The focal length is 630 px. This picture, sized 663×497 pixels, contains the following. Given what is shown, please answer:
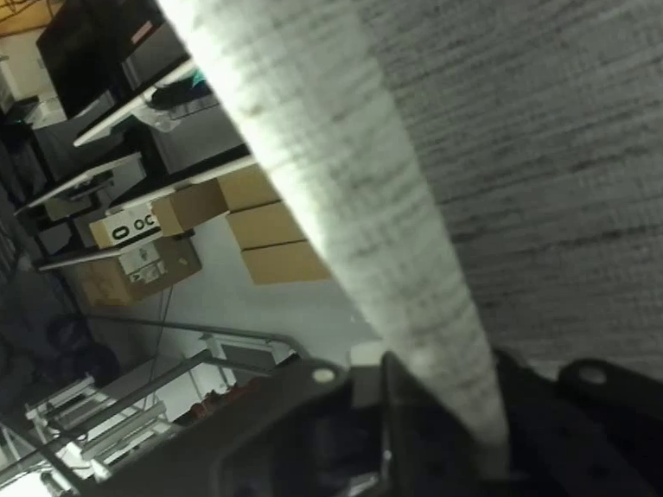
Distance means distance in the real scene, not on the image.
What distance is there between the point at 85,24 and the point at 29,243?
2.08m

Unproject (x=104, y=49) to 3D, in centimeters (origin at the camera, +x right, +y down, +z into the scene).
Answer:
(-84.3, -73.8, 230.3)

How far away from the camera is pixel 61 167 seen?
151.29 inches

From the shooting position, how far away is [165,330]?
12.099 feet

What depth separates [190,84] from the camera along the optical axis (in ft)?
6.55

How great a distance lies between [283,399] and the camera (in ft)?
0.37

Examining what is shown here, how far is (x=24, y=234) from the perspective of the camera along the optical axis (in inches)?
154.89

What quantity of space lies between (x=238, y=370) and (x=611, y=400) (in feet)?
9.56

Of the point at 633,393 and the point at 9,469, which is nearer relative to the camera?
the point at 633,393

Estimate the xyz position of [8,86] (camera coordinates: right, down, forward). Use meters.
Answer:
(-1.461, -0.735, 2.781)

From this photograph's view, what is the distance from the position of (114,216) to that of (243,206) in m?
0.93

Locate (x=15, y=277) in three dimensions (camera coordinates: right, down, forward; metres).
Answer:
(-2.105, 0.191, 4.107)

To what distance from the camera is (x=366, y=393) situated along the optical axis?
125 mm

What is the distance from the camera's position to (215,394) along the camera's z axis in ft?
9.41

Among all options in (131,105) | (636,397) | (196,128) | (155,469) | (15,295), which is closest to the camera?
(155,469)

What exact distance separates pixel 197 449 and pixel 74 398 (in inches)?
133.89

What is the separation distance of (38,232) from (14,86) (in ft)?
4.77

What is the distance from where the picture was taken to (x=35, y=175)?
4004mm

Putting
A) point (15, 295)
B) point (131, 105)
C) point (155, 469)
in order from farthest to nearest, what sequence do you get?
point (15, 295) > point (131, 105) > point (155, 469)

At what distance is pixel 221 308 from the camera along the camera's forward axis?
10.445ft

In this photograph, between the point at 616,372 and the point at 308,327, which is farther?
the point at 308,327

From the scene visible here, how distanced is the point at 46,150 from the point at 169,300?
1330mm
